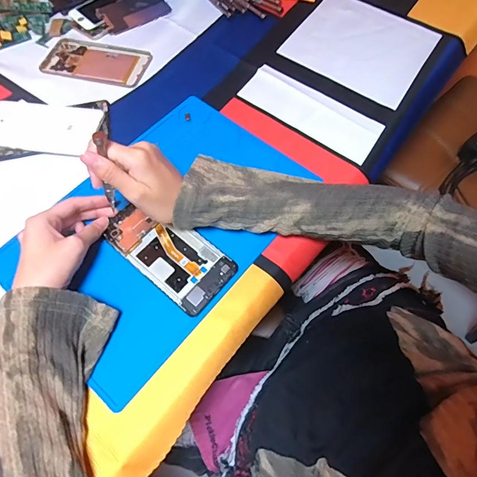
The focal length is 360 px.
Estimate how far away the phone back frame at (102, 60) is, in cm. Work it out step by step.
Opposite edges: (47, 54), (145, 71)
Physical size ≈ 14.9 cm
Size in the image = √((145 − 47)² + (71 − 54)²) = 99 px
Distance = focal length × physical size / size in the image = 360 × 14.9 / 99 = 54.2 cm
